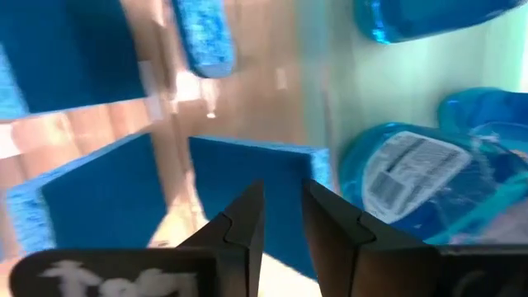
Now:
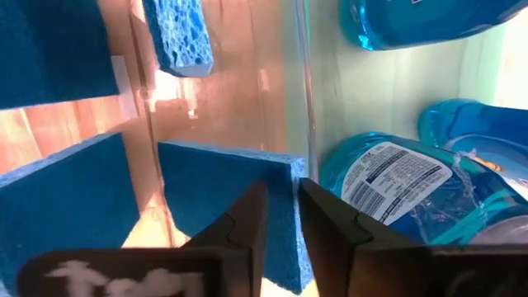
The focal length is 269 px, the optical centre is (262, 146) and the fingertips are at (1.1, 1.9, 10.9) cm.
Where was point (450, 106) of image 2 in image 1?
[470, 95]
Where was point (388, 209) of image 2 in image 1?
[407, 196]
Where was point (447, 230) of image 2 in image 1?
[467, 213]
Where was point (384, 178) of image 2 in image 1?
[403, 167]
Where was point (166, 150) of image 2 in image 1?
[197, 144]
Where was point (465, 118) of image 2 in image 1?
[487, 106]
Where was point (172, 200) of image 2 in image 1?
[203, 191]
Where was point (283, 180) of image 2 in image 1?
[306, 170]
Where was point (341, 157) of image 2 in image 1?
[361, 148]
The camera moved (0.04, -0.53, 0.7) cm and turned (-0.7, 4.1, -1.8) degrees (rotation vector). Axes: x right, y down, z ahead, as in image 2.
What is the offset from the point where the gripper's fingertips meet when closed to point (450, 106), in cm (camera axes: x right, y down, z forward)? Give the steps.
Same point in image 1: (470, 95)
Lens distortion: small
With the camera's turn undone = (470, 95) rotated by (0.7, -4.1, 1.8) degrees = (443, 100)
Parallax in x = 443 - 450 = -7 px, too small to triangulate
Estimated depth ≈ 18.6 cm
Right of the camera = (x - centre x) × depth / focal length = (450 - 262) × 18.6 / 269 = 13.0 cm
Down from the camera = (y - centre y) × depth / focal length = (106 - 146) × 18.6 / 269 = -2.8 cm
From the fingertips = (right, down, depth) - fingertips = (13.0, -2.8, 18.6) - (1.1, 1.9, 10.9) = (11.9, -4.7, 7.7) cm
Between the fingers? no
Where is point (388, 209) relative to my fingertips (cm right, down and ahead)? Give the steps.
Same point in image 1: (407, 196)
Lens distortion: small
With the camera's turn undone = (407, 196) rotated by (0.7, -4.1, 1.8) degrees = (381, 195)
Parallax in y = 195 - 209 = -14 px
Pixels from centre = 195 - 146 = 49 px
Depth = (focal length × move down - pixels from centre × move ahead) / parallax = (269 × (-0.53) - 49 × 0.7) / (-14) = (-142.57 - 34.3) / (-14) = -176.87 / (-14) = 12.6 cm
Right of the camera = (x - centre x) × depth / focal length = (388 - 262) × 12.6 / 269 = 5.9 cm
Down from the camera = (y - centre y) × depth / focal length = (209 - 146) × 12.6 / 269 = 3.0 cm
From the fingertips = (right, down, depth) - fingertips = (5.9, 3.0, 12.6) - (1.1, 1.9, 10.9) = (4.8, 1.1, 1.7) cm
Between the fingers? maybe
